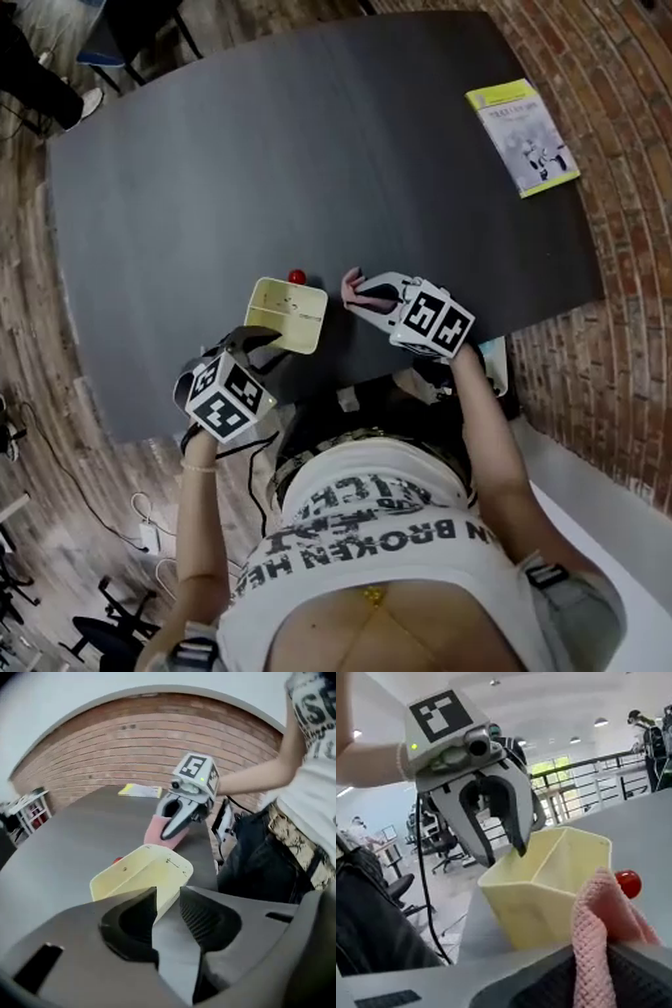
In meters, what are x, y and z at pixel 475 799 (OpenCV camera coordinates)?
(-0.034, -0.045, 0.237)

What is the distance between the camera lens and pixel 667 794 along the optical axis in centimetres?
55.5

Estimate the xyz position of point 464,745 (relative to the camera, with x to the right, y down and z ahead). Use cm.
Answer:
(-4.7, -9.8, 21.4)

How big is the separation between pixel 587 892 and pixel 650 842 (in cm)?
31.9

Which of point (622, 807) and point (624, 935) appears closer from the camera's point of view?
point (624, 935)

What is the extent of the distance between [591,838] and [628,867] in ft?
0.382

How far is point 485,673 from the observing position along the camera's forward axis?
368.0 centimetres

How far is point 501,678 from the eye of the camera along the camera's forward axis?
384.3 cm

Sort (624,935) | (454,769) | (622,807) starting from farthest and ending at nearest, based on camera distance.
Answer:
(622,807), (454,769), (624,935)

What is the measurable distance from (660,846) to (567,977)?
327 mm

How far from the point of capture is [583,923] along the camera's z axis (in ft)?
0.289

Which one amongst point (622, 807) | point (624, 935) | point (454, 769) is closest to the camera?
point (624, 935)

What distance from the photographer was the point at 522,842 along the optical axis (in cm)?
20.4

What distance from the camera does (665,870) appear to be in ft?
0.709

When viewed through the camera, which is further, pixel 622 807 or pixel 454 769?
pixel 622 807

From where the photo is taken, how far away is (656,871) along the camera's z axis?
22.4cm

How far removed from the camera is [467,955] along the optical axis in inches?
10.10

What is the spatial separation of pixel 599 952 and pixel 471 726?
232 millimetres

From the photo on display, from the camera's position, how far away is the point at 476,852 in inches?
7.79

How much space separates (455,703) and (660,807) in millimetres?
581

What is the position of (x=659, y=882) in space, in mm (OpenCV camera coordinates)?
(200, 62, 201)

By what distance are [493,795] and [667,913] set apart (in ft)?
0.801
